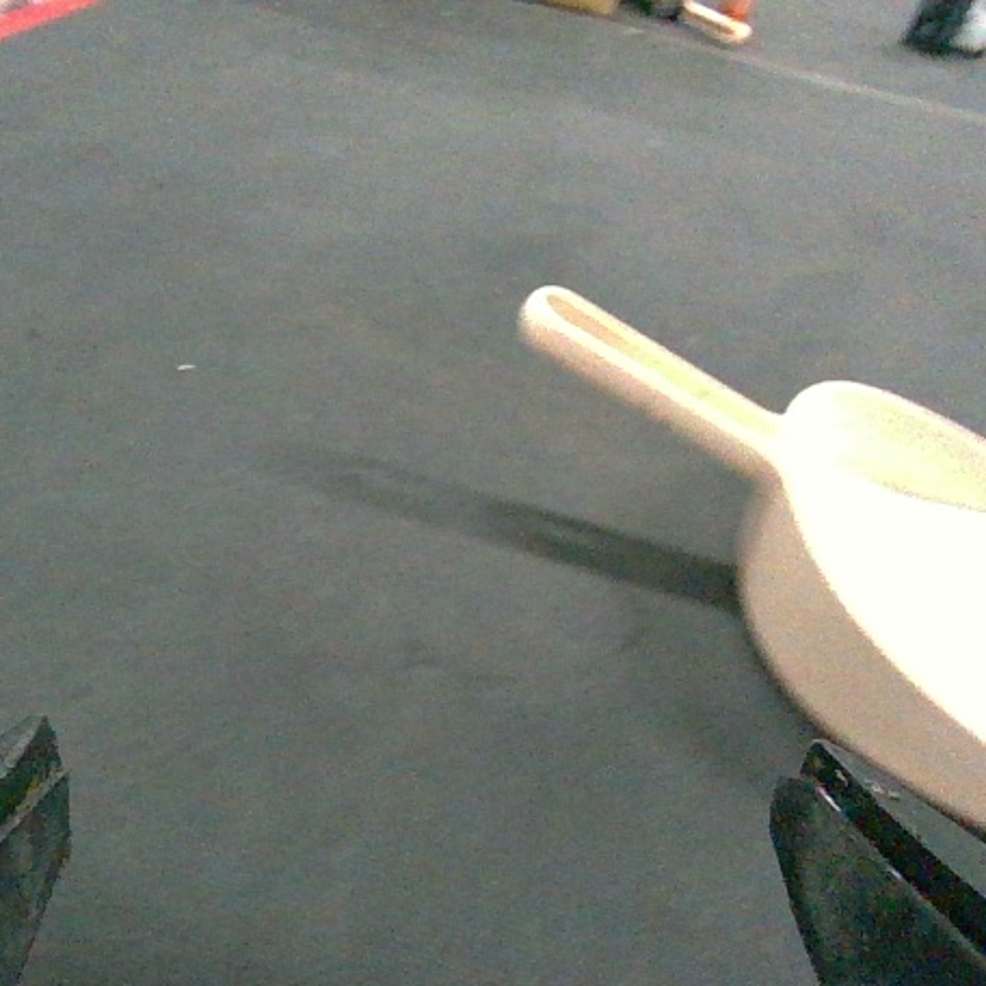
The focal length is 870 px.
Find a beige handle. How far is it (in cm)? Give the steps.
Location: (565, 325)
Endpoints: (525, 302), (773, 452)
Apparent size = sqrt((773 - 525)**2 + (452 - 302)**2) = 290 px
Actual size ~ 11.8 cm
Distance from the camera = focal length * actual size / apparent size = 870 * 11.8 / 290 = 35.4 cm
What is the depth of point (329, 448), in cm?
42.7
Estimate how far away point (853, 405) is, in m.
0.419
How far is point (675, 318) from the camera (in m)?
0.594
